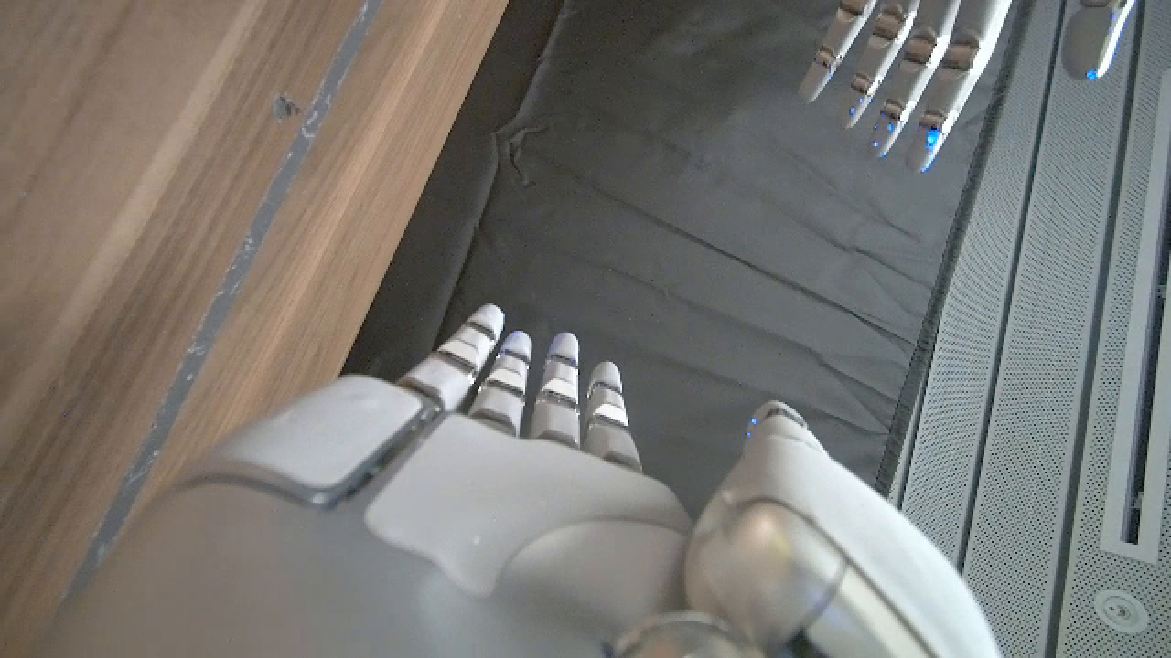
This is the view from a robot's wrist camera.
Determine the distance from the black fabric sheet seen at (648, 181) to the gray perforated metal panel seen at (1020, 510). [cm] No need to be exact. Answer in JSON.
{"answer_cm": 134}

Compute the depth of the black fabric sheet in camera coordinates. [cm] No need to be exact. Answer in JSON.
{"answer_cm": 60}

